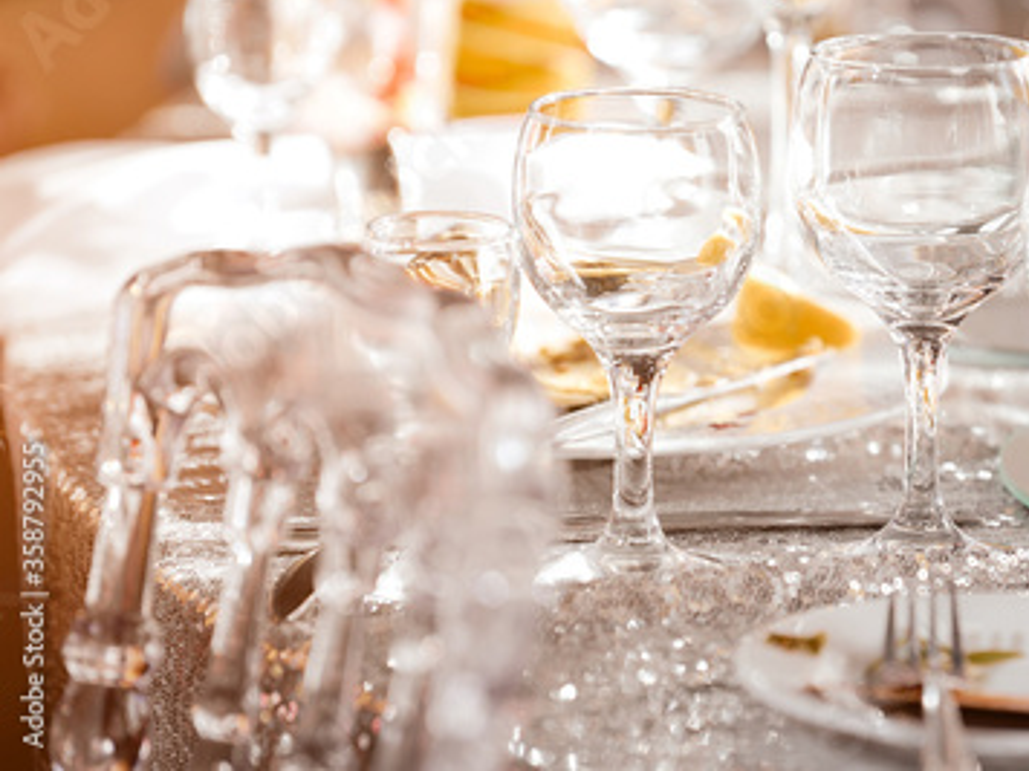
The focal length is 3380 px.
Of the stemmed water glass near (920, 203) and the glass base near (620, 564), name the bigger one. Answer in JSON.
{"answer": "stemmed water glass"}

Estimate the distance from the camera to the glass base near (620, 564). Answer in mm. Answer in JSON.
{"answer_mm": 1042}

Distance of the stemmed water glass near (920, 203) from the lens (mm)? Answer in JSON.
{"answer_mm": 1052}

Estimate the distance from the camera to the glass stem near (781, 128). Answer in mm. Answer in JSON.
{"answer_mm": 1507}

Whats the length of the glass stem near (781, 128)
Answer in mm. Answer in JSON.
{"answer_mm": 113}

How wide is the stemmed water glass near (920, 203) from the gripper's point of view (mm)? Answer in JSON.
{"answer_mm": 68}

Width of the glass stem near (781, 128) please. Answer in mm. Answer in JSON.
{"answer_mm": 9}

